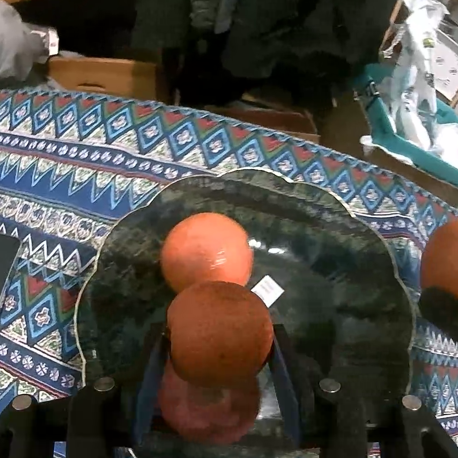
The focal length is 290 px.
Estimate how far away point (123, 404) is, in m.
0.069
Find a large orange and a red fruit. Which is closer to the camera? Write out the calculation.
Large orange: pixel (207, 246), depth ≈ 19.1 cm
Red fruit: pixel (220, 328), depth ≈ 9.8 cm
Depths: 9.8 < 19.1
Closer to the camera: red fruit
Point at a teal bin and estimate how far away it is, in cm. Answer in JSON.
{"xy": [365, 84], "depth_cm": 43.9}
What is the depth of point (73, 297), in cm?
21.3
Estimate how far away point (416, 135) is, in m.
0.424
